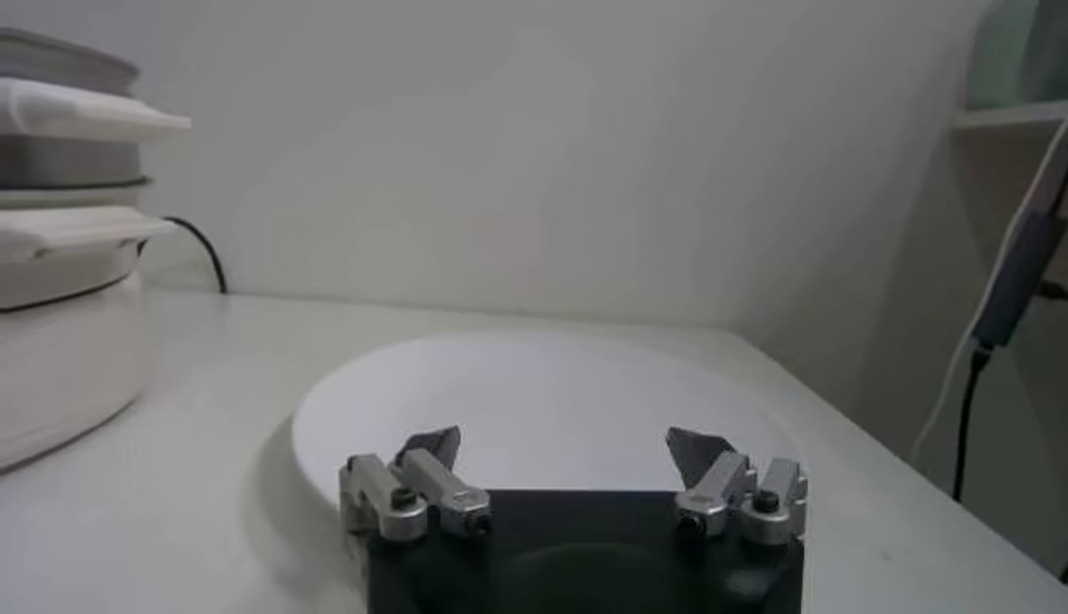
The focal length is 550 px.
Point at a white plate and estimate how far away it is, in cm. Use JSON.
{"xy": [564, 401], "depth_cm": 42.7}
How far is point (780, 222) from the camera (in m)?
0.667
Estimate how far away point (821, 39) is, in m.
0.611
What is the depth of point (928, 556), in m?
0.287
